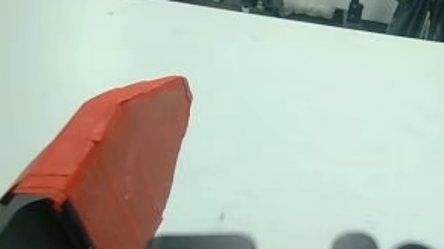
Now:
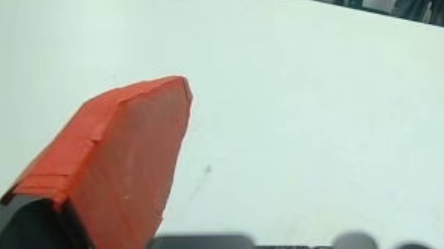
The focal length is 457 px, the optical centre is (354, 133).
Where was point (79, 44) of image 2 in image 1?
[83, 88]
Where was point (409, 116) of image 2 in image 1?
[417, 142]
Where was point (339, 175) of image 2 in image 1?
[351, 213]
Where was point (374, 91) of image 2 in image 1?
[380, 118]
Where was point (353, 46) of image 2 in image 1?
[356, 70]
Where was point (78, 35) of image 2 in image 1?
[81, 78]
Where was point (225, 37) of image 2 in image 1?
[228, 69]
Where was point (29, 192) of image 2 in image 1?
on the gripper
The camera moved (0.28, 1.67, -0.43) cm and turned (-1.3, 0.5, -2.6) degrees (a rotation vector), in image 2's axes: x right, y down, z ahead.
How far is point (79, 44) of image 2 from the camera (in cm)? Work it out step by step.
Match in image 1: (83, 88)
Lens distortion: small
Without the rotation = (83, 88) rotated by (1.3, -0.5, 2.6) degrees = (79, 65)
Parallax in y = 65 - 44 = 21 px
Pixels from centre = 65 - 133 = -68 px
Depth = (focal length * move down - pixels from centre * move ahead) / parallax = (457 * 1.67 - (-68) * (-0.43)) / 21 = (763.19 - 29.24) / 21 = 733.95 / 21 = 35.0 cm
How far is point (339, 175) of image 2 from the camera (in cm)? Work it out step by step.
Match in image 1: (351, 213)
Lens distortion: small
Without the rotation = (351, 213) rotated by (1.3, -0.5, 2.6) degrees = (344, 202)
Parallax in y = 202 - 175 = 27 px
Pixels from centre = 202 - 133 = 69 px
Depth = (focal length * move down - pixels from centre * move ahead) / parallax = (457 * 1.67 - 69 * (-0.43)) / 27 = (763.19 - (-29.67)) / 27 = 792.86 / 27 = 29.4 cm
